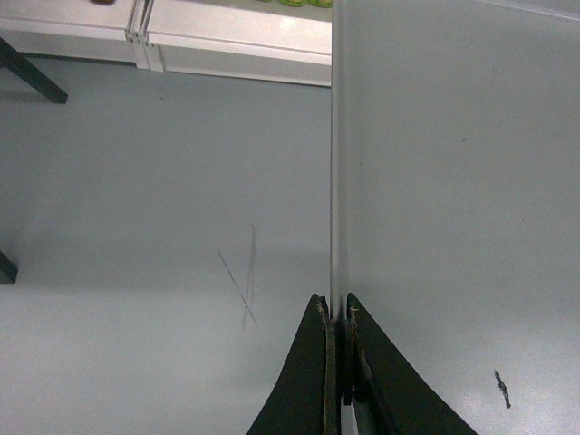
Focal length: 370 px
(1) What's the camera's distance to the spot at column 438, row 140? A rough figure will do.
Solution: 5 inches
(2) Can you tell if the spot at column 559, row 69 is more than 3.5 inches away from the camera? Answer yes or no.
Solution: yes
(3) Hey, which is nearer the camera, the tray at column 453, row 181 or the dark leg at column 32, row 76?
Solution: the tray
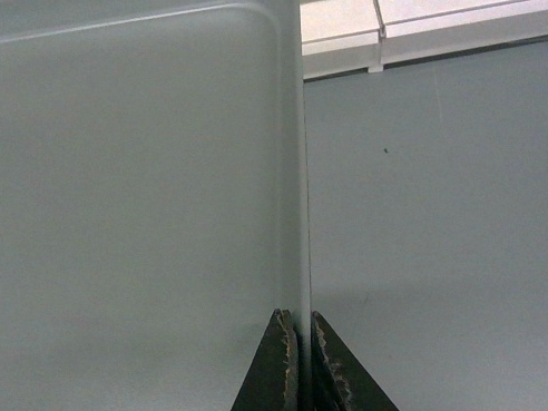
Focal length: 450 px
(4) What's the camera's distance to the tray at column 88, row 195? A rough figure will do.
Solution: 5 inches
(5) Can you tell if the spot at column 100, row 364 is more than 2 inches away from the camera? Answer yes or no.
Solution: yes
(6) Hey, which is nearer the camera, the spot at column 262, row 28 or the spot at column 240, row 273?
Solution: the spot at column 240, row 273
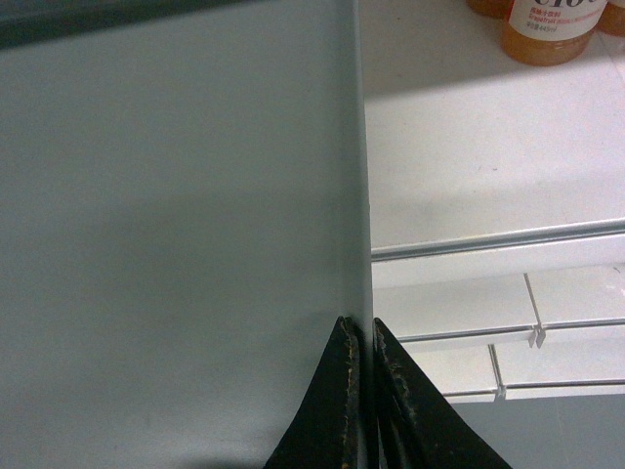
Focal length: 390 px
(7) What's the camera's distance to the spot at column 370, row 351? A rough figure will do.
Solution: 3 inches
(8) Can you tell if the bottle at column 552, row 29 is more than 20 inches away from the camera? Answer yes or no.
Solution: no
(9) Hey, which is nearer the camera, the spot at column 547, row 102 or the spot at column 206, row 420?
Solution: the spot at column 206, row 420
